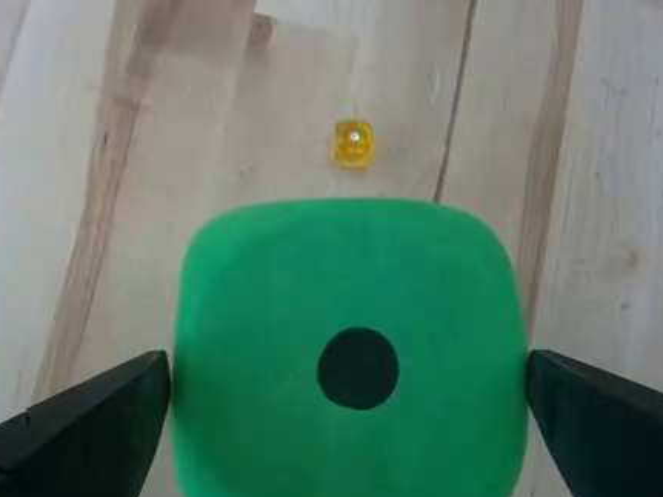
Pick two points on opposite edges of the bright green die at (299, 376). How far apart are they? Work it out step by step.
Real size ≈ 7.4 cm
Edge pixels: (174, 376), (522, 376)
Size in pixels = 522 - 174 = 348 px
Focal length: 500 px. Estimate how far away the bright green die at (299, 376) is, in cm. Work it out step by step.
Depth = focal length · real size / size in pixels = 500 · 7.4 / 348 = 10.6 cm
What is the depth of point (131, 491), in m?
0.089
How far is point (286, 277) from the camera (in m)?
0.105
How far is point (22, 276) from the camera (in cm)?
18.3
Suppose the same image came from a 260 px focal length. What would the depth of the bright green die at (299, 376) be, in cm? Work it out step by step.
Depth = focal length · real size / size in pixels = 260 · 7.4 / 348 = 5.5 cm
